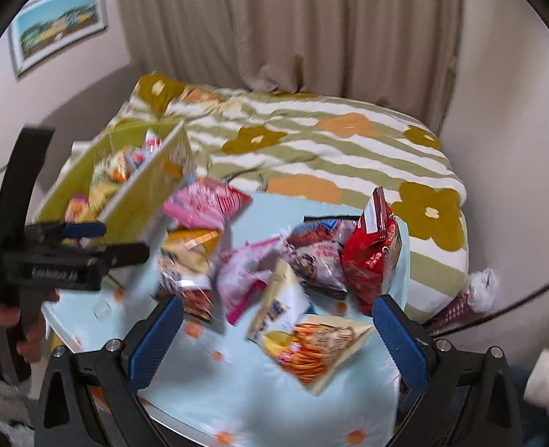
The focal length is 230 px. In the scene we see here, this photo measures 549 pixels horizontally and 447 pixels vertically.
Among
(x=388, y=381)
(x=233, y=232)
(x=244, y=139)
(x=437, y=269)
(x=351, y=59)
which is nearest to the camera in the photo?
(x=388, y=381)

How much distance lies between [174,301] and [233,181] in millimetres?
625

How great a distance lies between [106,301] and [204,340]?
0.185 m

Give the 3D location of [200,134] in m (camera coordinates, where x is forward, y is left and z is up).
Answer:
(0.894, 0.324, 0.391)

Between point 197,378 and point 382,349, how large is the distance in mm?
218

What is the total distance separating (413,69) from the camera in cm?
83.7

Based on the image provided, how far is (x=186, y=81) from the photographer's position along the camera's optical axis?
126.6 cm

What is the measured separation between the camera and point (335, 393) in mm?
192

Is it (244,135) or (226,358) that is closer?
(226,358)

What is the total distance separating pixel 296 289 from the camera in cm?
20.0

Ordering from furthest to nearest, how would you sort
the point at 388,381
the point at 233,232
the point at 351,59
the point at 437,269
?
the point at 351,59 > the point at 437,269 > the point at 233,232 > the point at 388,381

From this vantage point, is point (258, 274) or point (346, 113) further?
point (346, 113)

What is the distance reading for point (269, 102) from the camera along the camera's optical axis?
39.78 inches

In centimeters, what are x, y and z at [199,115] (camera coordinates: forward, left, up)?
(98.5, 37.0, 53.7)

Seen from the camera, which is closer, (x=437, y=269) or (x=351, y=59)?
(x=437, y=269)

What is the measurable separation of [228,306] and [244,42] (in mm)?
1270

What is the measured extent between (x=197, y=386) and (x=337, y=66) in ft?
4.584

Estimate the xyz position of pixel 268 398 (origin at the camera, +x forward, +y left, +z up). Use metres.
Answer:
(0.196, 0.007, -0.195)

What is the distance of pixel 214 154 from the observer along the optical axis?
2.612ft

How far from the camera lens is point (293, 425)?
172 millimetres

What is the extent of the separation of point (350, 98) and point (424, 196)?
872 mm

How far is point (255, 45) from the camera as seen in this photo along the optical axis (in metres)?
0.956

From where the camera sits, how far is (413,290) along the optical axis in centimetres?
46.9
